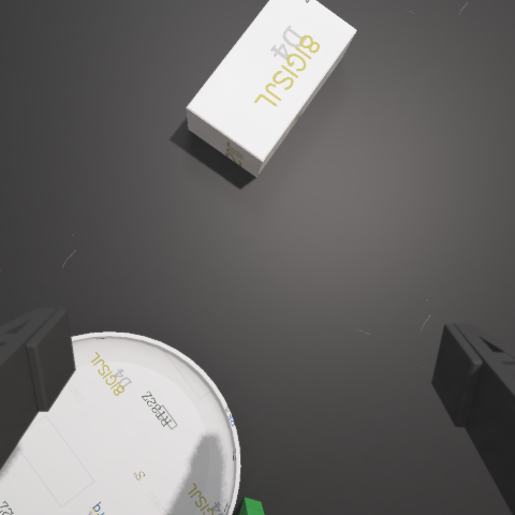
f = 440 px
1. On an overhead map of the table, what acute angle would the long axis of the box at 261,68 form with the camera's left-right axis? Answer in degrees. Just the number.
56
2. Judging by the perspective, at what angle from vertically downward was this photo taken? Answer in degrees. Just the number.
9
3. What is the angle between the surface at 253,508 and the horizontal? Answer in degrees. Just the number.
90
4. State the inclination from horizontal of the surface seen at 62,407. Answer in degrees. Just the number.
0
